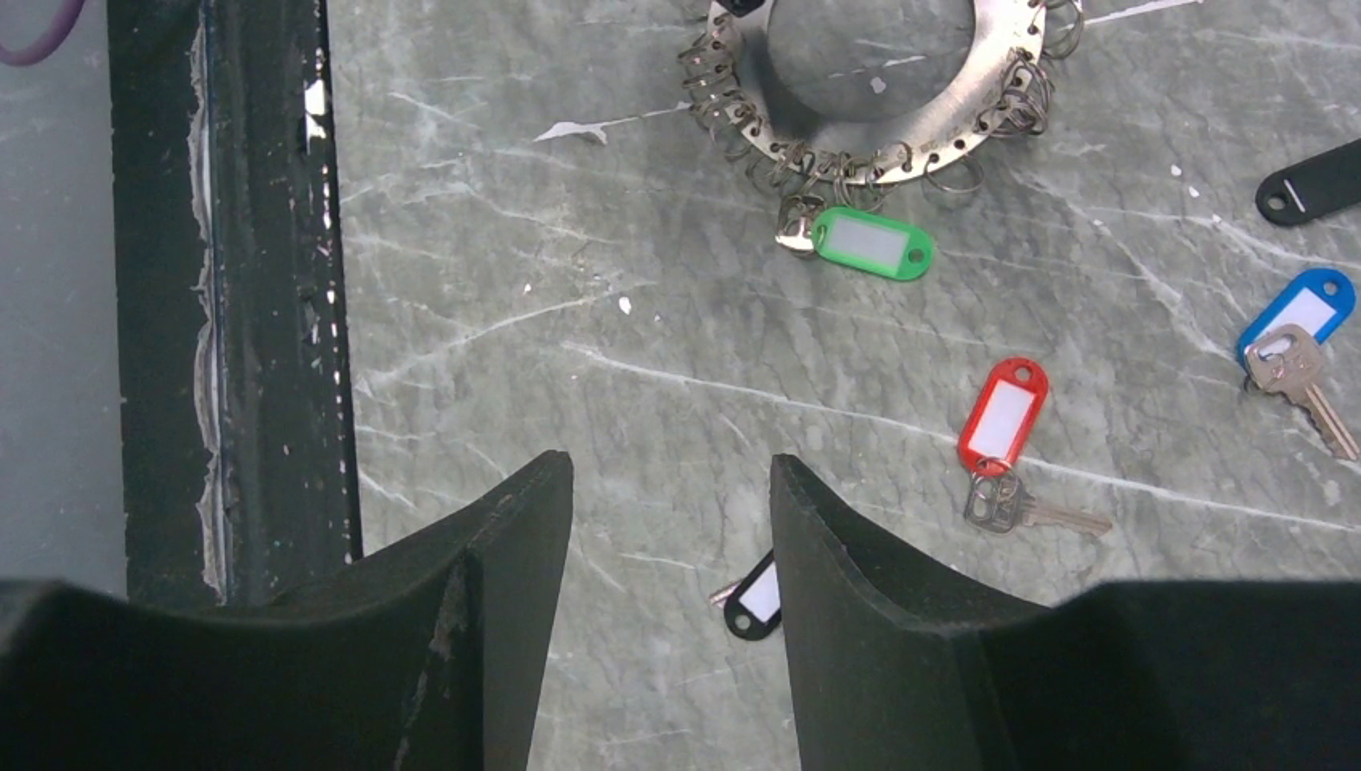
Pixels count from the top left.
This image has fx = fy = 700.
The red-tagged key located at column 1013, row 394 — how long is it? No need to be exact.
=> About 49 millimetres.
How wide is the green tag from the gripper's point of view? No need to be exact.
=> About 23 millimetres.
For my lab report, what is the width of the red-tagged key located at column 1013, row 394? No need to be exact.
=> About 21 millimetres.
How big is the green tag along its longest side? No need to be exact.
=> About 48 millimetres.
